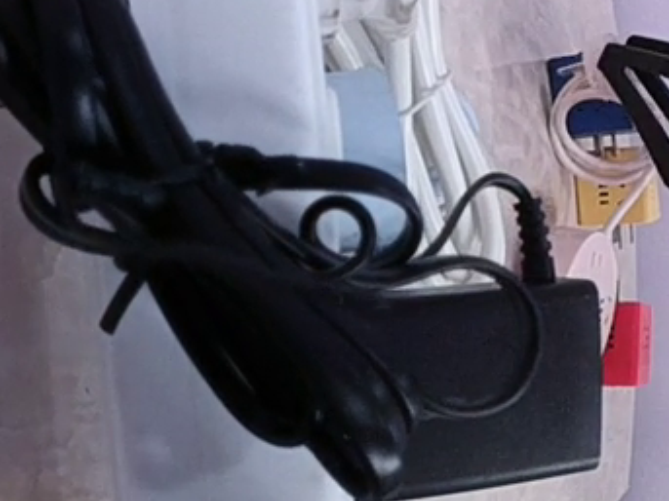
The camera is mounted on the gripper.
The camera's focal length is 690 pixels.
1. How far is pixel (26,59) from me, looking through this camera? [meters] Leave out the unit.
0.064
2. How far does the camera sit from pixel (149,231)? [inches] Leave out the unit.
2.7
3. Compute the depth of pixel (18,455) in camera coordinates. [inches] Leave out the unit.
5.8
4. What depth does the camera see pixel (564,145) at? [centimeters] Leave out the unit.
48.7
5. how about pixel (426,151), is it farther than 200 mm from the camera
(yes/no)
Yes
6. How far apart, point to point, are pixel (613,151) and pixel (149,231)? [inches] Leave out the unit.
19.3
